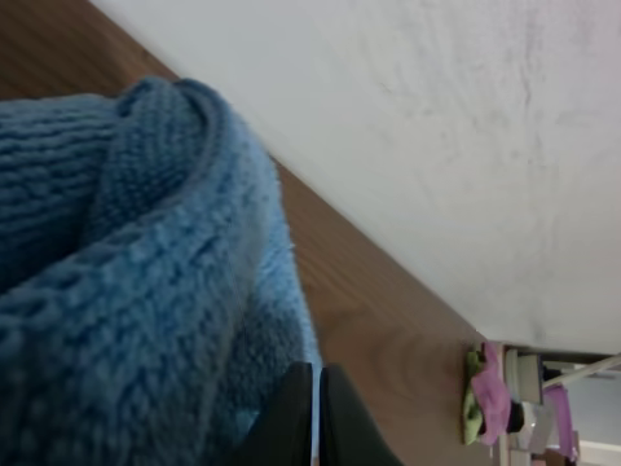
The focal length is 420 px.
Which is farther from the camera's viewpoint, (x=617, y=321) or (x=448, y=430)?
(x=617, y=321)

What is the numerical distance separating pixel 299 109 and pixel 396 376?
0.304 meters

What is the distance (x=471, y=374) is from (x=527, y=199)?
0.521m

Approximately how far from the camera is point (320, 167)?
31.9 centimetres

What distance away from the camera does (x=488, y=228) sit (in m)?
0.430

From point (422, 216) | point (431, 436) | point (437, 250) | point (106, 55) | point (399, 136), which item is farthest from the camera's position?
point (431, 436)

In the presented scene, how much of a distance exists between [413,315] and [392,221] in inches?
5.99

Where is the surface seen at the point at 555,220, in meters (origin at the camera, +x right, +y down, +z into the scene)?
(0.239, -0.012, 0.405)

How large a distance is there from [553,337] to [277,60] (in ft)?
3.719

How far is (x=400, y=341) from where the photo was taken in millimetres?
458

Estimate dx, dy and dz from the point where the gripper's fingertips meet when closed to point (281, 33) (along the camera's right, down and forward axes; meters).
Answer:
(-0.014, -0.133, 0.114)

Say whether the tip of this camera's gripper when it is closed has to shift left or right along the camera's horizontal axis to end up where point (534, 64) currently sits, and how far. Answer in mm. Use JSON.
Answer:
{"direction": "right", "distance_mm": 120}

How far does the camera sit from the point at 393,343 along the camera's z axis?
440mm

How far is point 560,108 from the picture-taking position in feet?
0.830

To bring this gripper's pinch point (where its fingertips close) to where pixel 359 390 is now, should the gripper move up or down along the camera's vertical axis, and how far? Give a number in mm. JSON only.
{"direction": "down", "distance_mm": 99}

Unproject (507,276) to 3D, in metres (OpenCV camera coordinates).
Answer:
(0.278, 0.061, 0.589)

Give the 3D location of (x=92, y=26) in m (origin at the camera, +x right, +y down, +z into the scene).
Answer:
(-0.083, -0.078, 0.158)

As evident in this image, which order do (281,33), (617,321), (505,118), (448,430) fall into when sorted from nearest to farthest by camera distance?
(281,33), (505,118), (448,430), (617,321)

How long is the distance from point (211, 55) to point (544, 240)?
39.8 centimetres

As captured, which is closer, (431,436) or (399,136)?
(399,136)

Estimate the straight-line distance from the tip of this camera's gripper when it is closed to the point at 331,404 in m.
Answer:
0.025

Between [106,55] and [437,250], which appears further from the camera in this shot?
[437,250]

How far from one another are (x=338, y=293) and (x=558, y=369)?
5.830 feet

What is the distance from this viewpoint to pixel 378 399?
0.390m

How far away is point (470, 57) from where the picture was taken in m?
0.220

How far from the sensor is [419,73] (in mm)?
232

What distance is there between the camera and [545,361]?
5.672 ft
